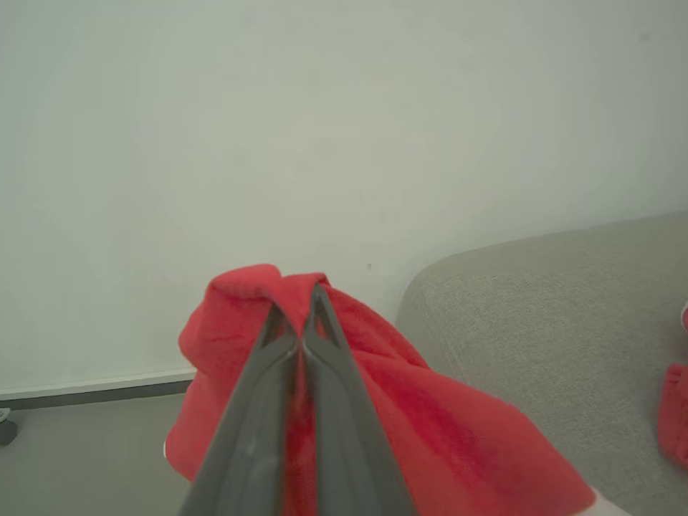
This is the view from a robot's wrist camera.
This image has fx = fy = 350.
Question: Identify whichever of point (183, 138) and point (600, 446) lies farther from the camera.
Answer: Probably point (183, 138).

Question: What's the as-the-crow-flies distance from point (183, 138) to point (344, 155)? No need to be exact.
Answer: 244 mm

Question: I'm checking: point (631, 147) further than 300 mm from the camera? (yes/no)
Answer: yes

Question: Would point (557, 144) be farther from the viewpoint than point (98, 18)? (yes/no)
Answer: yes

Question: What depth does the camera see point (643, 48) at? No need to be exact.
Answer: Approximately 491 mm.

